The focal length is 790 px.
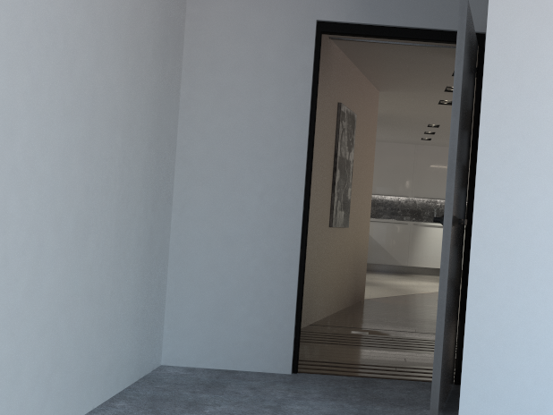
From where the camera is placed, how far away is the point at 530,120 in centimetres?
302

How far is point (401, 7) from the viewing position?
4605mm

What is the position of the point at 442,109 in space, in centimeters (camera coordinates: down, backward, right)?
(-131, -1033, 221)

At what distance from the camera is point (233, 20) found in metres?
4.73

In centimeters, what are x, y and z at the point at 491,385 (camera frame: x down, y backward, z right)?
(71, -303, 85)

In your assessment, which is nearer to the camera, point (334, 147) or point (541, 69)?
point (541, 69)

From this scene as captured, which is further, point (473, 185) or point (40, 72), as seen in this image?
point (473, 185)

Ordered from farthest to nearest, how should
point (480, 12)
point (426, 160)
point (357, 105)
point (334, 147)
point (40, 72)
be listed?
point (426, 160) → point (357, 105) → point (334, 147) → point (480, 12) → point (40, 72)

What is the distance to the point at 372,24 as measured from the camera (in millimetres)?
4639

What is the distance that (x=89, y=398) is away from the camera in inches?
142

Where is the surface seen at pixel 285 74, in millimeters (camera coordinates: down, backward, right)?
(-780, -4685, 61)

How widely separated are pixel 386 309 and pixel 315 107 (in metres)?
4.16

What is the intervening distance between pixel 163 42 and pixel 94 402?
1.90m

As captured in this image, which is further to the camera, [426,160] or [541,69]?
[426,160]

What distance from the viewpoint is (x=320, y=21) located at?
4.69 meters

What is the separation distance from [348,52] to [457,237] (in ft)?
12.0

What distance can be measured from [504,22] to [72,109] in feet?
5.67

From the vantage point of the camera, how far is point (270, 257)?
4679 mm

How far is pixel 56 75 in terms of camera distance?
3050mm

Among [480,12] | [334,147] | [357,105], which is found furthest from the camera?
[357,105]

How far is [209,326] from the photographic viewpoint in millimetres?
4714

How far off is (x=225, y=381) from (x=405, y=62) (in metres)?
4.25

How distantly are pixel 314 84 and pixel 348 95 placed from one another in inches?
123
